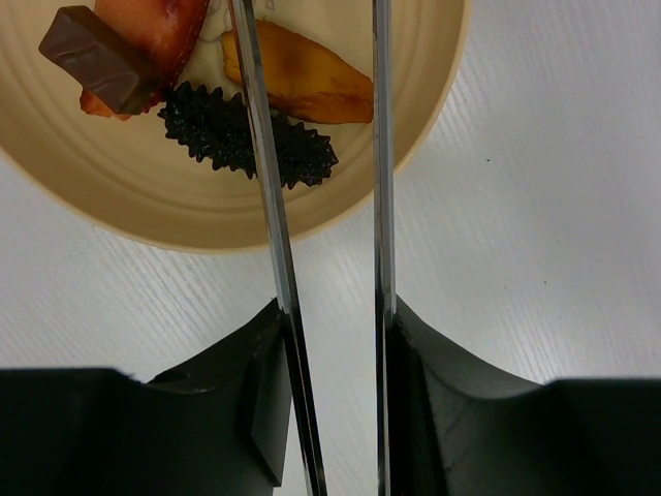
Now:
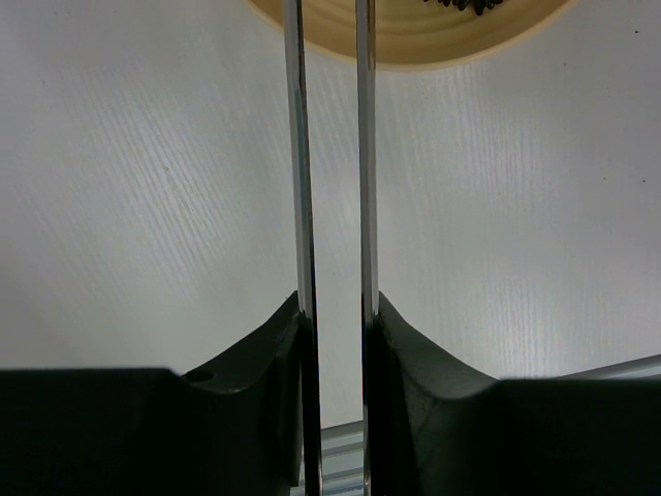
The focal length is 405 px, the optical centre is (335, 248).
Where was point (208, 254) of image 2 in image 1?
hidden
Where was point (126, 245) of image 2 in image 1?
hidden
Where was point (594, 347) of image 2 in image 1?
hidden
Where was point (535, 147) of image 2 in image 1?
[425, 273]
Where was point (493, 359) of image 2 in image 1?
hidden
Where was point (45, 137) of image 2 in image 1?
out of view
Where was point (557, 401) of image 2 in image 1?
on the gripper
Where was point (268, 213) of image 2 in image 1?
hidden
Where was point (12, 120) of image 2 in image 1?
out of view
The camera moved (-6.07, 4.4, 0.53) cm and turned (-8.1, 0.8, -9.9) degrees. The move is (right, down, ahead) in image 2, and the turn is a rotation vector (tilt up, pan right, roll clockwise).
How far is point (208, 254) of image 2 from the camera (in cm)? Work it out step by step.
Match in image 1: hidden, so can't triangulate
Depth by eye ≈ 23.4 cm
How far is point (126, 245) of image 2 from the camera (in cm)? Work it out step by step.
Match in image 1: hidden, so can't triangulate
Depth by eye ≈ 23.0 cm
